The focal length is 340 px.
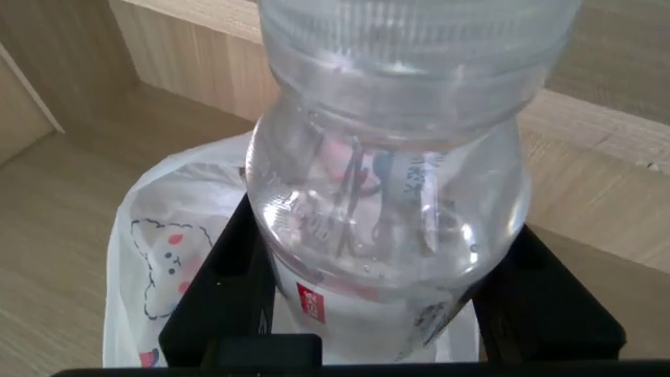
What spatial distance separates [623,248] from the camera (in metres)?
0.402

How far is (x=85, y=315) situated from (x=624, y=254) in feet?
1.940

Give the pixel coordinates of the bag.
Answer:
(157, 251)

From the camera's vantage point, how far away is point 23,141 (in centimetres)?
42.1

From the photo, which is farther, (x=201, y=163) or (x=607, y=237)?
(x=607, y=237)

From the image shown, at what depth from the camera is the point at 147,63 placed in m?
0.497

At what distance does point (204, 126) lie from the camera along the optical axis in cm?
46.6

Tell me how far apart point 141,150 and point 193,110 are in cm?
9.4

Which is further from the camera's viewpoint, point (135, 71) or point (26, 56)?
point (135, 71)

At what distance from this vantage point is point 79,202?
38.0cm

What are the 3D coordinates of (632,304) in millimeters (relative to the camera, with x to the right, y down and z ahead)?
(345, 135, 387)

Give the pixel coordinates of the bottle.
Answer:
(393, 189)

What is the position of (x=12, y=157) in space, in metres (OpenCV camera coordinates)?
(-0.394, -0.036, 0.413)

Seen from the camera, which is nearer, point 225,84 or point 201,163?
point 201,163

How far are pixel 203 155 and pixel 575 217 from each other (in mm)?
410

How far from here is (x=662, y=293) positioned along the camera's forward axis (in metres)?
0.400

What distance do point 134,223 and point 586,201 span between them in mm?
448

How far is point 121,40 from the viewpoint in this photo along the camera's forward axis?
479 millimetres

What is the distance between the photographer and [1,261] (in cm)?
33.5
